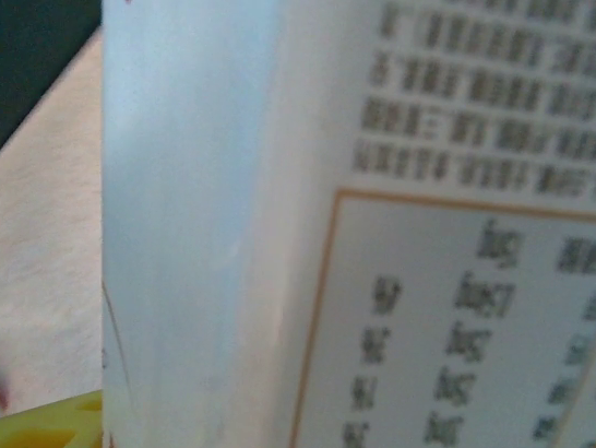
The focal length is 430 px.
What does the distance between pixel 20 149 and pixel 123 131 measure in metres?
0.489

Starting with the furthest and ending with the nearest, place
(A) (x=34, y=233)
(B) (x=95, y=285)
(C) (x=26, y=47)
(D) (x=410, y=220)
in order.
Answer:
1. (A) (x=34, y=233)
2. (C) (x=26, y=47)
3. (B) (x=95, y=285)
4. (D) (x=410, y=220)

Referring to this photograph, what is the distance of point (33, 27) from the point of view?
1.225ft

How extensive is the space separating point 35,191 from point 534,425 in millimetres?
486

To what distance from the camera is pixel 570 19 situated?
0.041 m

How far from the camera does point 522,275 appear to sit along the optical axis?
0.148ft

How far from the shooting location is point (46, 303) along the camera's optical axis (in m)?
0.397

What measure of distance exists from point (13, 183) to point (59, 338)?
0.192 meters

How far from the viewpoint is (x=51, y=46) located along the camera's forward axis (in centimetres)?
39.5

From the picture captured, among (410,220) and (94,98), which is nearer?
(410,220)

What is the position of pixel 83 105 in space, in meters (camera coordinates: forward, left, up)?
(0.396, 0.201, 0.111)

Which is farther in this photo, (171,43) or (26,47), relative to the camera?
(26,47)

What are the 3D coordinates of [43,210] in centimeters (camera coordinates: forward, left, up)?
(41.6, 25.4, 1.4)

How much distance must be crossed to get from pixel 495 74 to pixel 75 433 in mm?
76

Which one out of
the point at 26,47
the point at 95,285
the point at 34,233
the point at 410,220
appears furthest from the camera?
the point at 34,233

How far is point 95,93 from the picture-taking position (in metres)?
0.387

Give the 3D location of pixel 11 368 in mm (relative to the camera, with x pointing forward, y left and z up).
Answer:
(419, 294, -148)

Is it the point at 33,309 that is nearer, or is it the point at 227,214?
the point at 227,214

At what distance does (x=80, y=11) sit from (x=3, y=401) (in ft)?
1.280

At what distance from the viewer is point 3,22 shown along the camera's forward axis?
360 millimetres

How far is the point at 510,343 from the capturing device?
4.7 cm

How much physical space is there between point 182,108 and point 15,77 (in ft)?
1.525

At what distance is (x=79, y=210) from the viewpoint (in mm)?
382
